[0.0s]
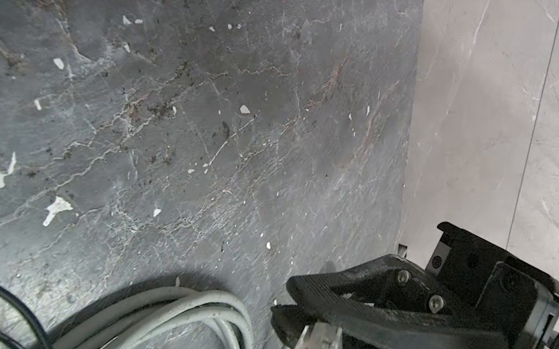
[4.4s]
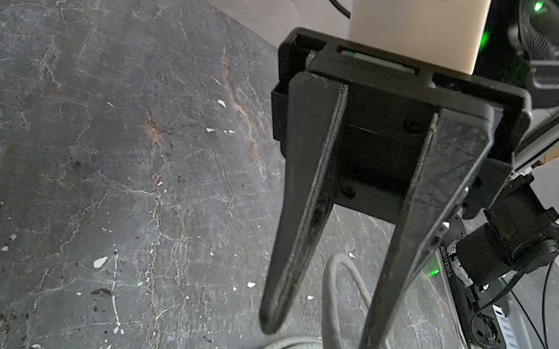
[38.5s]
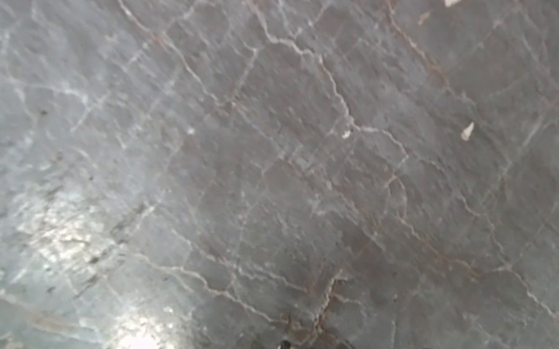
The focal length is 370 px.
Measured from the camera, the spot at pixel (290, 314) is 9.7 cm away.
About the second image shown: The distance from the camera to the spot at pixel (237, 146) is 38.8 cm.
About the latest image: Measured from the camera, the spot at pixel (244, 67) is 8.9 cm away.
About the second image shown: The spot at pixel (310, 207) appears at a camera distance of 11.3 cm.
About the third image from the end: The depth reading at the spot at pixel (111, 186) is 17.6 cm.
